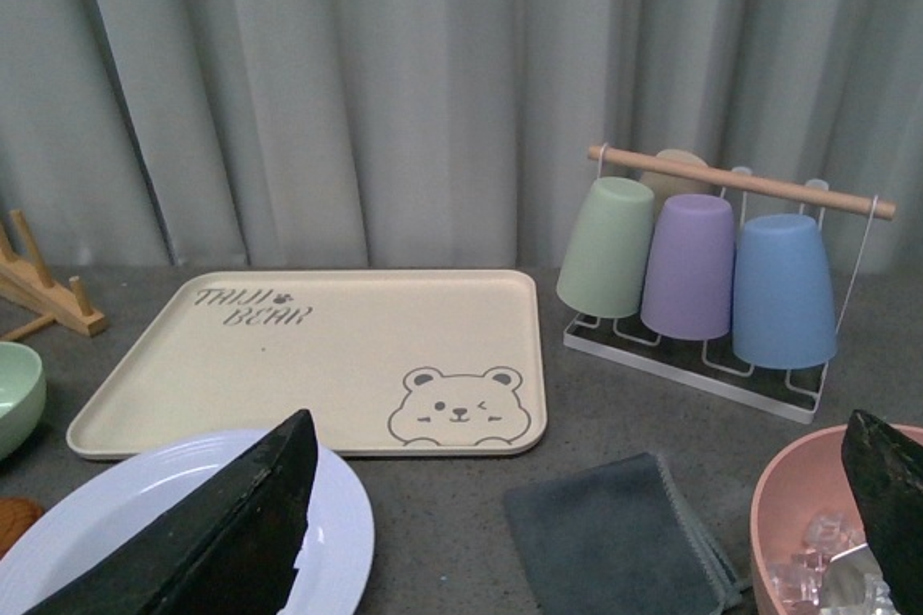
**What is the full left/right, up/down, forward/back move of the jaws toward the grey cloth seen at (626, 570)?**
6.2 cm to the right, 28.9 cm down, 18.1 cm forward

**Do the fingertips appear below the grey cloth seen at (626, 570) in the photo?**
no

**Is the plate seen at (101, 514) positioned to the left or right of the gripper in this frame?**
left

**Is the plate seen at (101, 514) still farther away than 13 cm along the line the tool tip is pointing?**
yes

